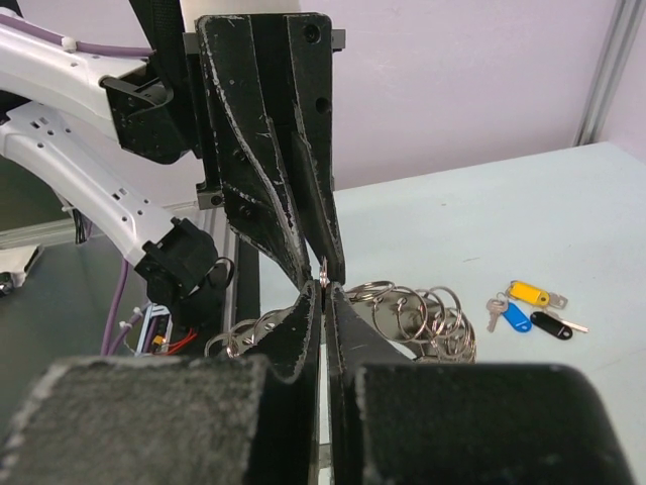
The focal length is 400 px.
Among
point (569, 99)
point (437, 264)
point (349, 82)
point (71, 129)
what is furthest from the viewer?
point (569, 99)

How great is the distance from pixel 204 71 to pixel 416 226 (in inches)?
20.37

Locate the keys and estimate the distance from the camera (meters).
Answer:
(529, 292), 0.505 meters

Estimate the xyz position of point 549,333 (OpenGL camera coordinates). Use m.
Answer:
(0.265, -0.106, -0.467)

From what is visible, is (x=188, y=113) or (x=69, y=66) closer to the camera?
(x=188, y=113)

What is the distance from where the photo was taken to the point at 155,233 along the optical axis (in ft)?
1.467

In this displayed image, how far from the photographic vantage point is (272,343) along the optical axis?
89 mm

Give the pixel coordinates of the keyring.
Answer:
(424, 308)

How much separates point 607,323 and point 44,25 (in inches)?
34.05

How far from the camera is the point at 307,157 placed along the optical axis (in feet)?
0.570

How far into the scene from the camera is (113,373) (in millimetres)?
34

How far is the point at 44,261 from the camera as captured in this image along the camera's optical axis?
0.719 m

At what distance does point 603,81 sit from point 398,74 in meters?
0.394

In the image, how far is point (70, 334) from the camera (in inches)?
22.39

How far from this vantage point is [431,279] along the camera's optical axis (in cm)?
55.9

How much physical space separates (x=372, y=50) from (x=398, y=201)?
10.20 inches

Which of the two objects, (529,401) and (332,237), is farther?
(332,237)

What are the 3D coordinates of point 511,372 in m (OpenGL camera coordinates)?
(0.016, -0.011, -0.034)

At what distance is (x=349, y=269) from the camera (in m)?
0.597
